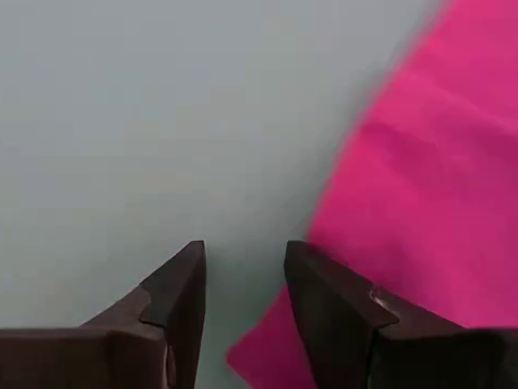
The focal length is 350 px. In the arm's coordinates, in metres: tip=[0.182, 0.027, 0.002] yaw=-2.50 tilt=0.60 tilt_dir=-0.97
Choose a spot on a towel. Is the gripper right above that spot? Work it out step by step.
Towel: at (437, 205)
Spot straight below the gripper: (245, 259)
Offset right in the image ≈ 0.063 m
Offset up in the image ≈ 0.017 m
Image right, in the arm's axes = (cos(yaw), sin(yaw)) = (cos(-2.50), sin(-2.50)) = (-0.801, -0.598)
Image up, in the arm's axes = (-sin(yaw), cos(yaw)) = (0.598, -0.801)
Move = offset right × image right + offset up × image up = 0.063 × (-0.801, -0.598) + 0.017 × (0.598, -0.801) = (-0.040, -0.051) m
New position = tip + move = (0.182, 0.027) + (-0.040, -0.051) = (0.142, -0.024) m
Distance to move = √((-0.040)² + (-0.051)²) = 0.065 m
Lined up (within 0.02 m)? 0.065 ≥ 0.02, so no
